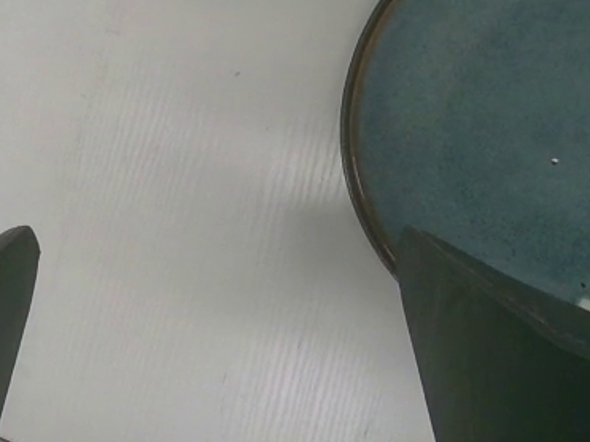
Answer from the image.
the teal plate at pixel (535, 102) camera distance: 30.0 cm.
the teal plate at pixel (535, 102) side-to-side offset: Right by 15.6 cm.
